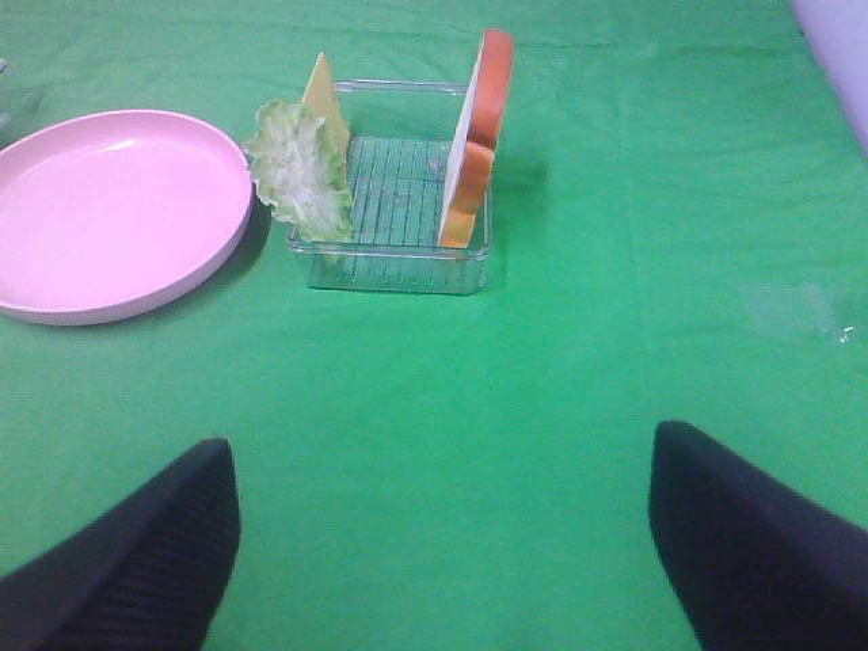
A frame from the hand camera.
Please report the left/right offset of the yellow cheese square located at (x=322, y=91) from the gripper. 0.076 m left.
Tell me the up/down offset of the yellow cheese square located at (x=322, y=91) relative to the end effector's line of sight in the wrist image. 0.037 m up.
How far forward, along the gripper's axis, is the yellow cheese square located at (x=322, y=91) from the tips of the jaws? 0.435 m.
